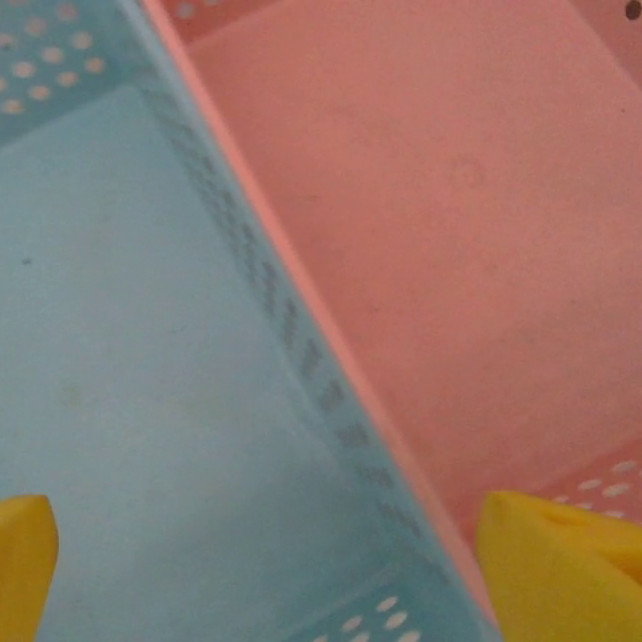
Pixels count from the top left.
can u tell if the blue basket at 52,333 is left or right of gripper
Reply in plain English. The side of the gripper that the blue basket at 52,333 is on is the left.
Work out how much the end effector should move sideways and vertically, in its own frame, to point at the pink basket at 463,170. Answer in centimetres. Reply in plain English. The sideways and vertical offset from the gripper's axis to the pink basket at 463,170 is 9.8 centimetres right and 2.7 centimetres up.
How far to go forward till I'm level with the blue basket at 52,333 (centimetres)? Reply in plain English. Projected onto the approach axis, the distance from the fingertips to the blue basket at 52,333 comes to 14.9 centimetres.
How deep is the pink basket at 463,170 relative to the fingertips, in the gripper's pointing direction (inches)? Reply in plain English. The forward offset of the pink basket at 463,170 from the gripper's fingertips along the approach axis is 7.5 inches.
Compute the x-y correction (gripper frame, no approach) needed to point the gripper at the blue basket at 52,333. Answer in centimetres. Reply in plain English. Aligning the claw with the blue basket at 52,333 in the tool frame takes 9.7 centimetres left and 4.0 centimetres down.
